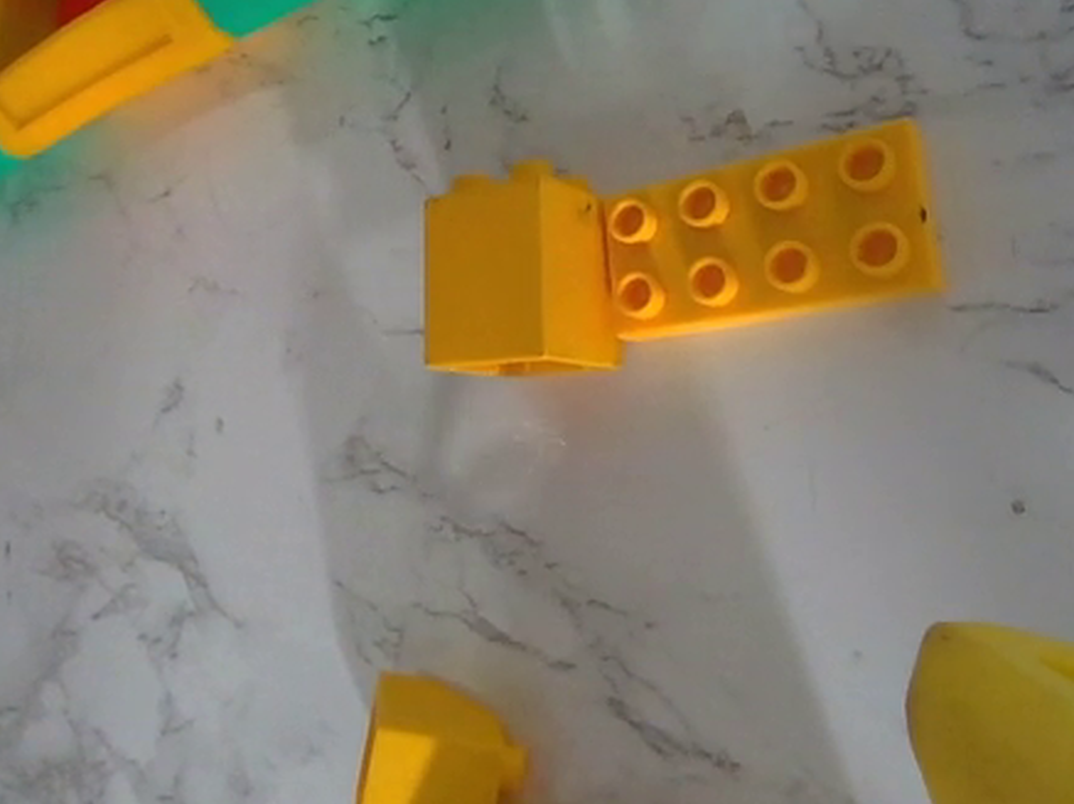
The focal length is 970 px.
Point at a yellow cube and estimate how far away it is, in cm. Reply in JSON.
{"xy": [509, 276], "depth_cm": 20.0}
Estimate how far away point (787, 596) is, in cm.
18.7
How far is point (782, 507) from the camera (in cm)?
19.0
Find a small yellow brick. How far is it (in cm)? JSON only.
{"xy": [436, 780], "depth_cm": 20.7}
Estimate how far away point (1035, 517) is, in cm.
16.3
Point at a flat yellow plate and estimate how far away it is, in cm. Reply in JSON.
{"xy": [780, 227], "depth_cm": 18.7}
